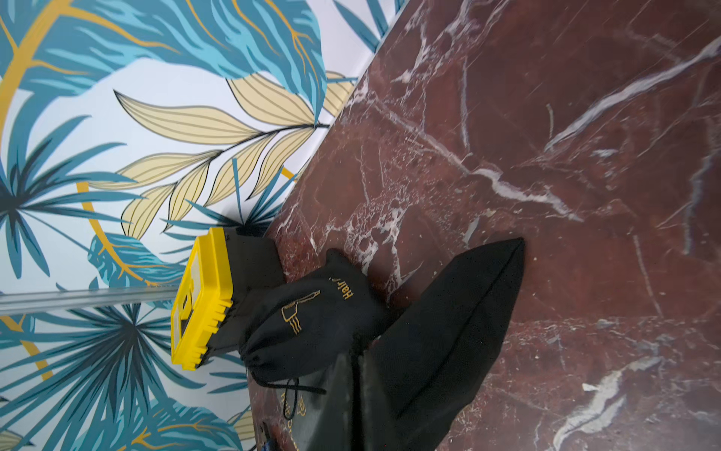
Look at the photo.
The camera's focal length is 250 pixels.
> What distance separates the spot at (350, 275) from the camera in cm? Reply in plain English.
The spot at (350, 275) has a depth from the camera of 38 centimetres.
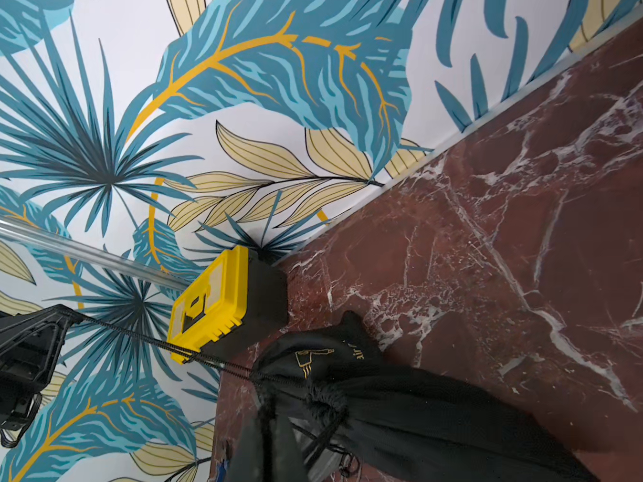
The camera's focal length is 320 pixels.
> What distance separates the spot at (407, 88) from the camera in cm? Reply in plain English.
The spot at (407, 88) has a depth from the camera of 56 centimetres.
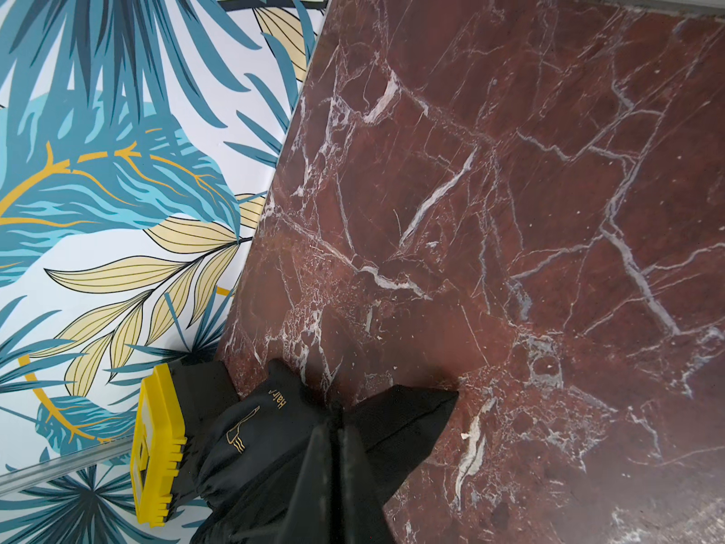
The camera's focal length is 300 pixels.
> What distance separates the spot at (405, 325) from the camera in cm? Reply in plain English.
The spot at (405, 325) has a depth from the camera of 39 centimetres.
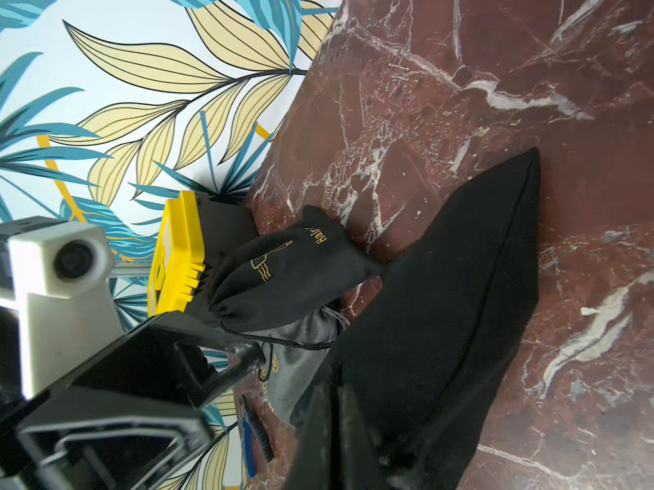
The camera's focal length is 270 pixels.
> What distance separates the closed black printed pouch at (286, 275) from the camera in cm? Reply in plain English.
The closed black printed pouch at (286, 275) has a depth from the camera of 33 centimetres.
